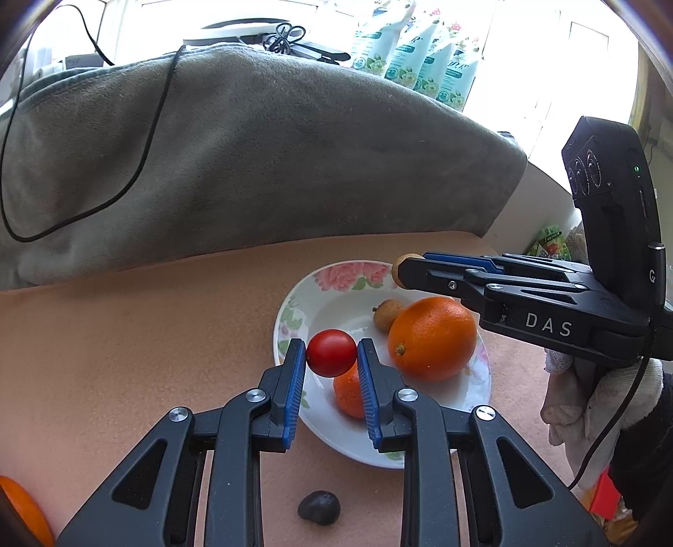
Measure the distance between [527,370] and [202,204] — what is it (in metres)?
0.363

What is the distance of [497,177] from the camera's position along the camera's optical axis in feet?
1.028

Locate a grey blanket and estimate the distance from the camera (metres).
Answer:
(253, 168), 0.174 metres

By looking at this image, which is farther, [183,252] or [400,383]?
[183,252]

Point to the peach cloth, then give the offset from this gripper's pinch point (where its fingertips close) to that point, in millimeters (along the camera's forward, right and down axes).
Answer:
[126,337], offset (25, -164, 11)

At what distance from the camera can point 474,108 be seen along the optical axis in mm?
1016

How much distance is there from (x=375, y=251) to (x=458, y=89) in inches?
15.57

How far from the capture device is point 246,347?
0.602ft

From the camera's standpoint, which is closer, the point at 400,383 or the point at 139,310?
the point at 400,383

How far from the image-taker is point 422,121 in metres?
0.209

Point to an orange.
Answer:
(21,513)

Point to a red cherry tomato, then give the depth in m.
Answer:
(331,352), 0.113 m

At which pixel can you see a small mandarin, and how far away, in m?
(348,394), 0.144 m

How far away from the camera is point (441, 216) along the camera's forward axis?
1.107 ft

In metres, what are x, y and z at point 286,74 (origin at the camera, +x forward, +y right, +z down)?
(0.141, -0.033, -0.147)

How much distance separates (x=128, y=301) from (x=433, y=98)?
551mm

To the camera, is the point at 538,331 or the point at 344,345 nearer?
the point at 538,331

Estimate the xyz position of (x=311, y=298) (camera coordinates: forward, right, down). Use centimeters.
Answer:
(20.2, -1.6, 1.5)

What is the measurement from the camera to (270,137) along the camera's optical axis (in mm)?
163

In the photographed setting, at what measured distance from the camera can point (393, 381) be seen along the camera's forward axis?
8.7cm

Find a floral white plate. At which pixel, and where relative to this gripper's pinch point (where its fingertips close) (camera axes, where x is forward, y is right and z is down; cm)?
(295, 303), offset (5.9, -2.7, -1.7)

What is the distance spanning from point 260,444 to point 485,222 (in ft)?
1.524

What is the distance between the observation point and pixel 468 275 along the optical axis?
0.380 feet
